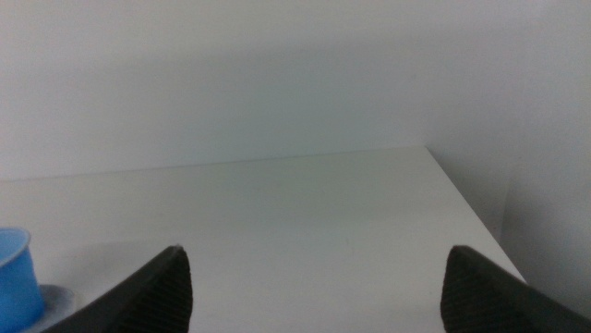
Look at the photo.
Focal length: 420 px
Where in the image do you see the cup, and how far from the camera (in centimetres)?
x=14, y=278, 34.2 cm
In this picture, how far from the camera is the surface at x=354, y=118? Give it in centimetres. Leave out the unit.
64.1
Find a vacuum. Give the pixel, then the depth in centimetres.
not in this picture
